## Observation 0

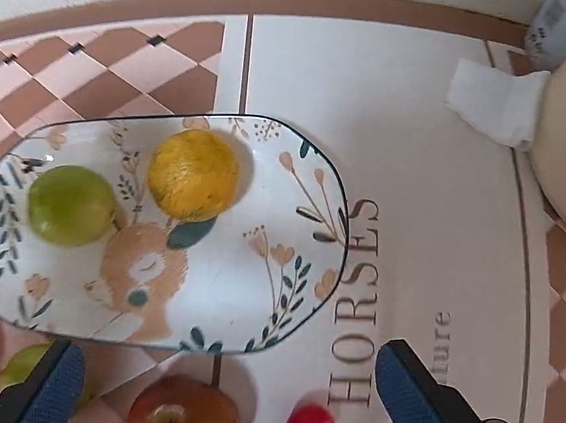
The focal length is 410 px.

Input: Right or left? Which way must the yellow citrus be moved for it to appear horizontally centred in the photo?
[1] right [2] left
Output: 1
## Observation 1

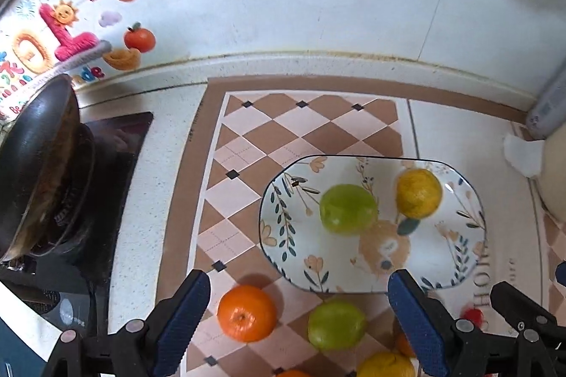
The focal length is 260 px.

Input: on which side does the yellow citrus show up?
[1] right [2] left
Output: 1
